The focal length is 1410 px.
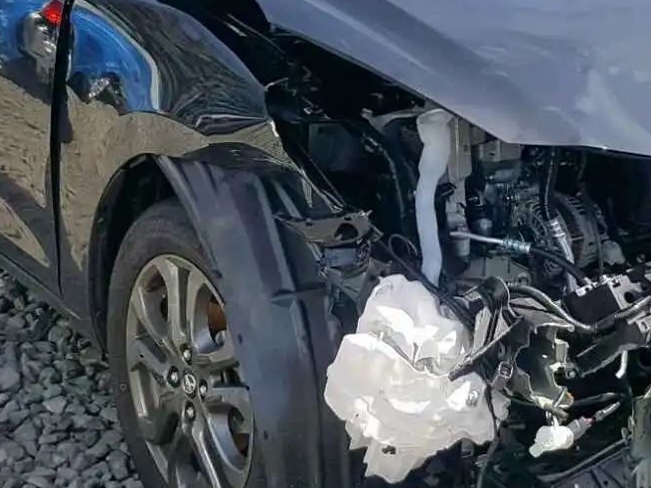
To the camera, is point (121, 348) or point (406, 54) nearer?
point (406, 54)

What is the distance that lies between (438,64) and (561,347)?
577 millimetres

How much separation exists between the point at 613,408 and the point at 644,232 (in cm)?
49

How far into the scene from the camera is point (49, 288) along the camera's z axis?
3687 millimetres

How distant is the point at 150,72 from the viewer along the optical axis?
3057 millimetres

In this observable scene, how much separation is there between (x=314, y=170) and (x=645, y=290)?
706mm

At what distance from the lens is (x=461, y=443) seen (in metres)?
2.72

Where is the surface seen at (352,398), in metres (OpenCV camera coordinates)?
(0.05, 0.28, 2.57)

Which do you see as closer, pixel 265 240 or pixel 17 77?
pixel 265 240

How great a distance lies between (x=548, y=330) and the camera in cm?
251

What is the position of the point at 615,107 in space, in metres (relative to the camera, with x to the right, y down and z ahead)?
(0.55, -0.26, 2.63)

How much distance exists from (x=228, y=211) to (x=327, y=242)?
0.78ft

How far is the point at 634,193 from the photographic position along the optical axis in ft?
9.90

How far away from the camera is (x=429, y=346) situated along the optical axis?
254 centimetres

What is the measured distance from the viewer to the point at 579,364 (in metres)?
2.57

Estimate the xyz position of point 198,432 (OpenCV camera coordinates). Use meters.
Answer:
(-0.28, 0.41, 3.16)

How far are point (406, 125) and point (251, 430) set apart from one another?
694 mm

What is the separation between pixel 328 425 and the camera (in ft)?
9.09

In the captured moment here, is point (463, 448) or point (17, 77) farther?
point (17, 77)

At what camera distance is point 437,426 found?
2551 millimetres

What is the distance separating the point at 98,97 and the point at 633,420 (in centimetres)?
143
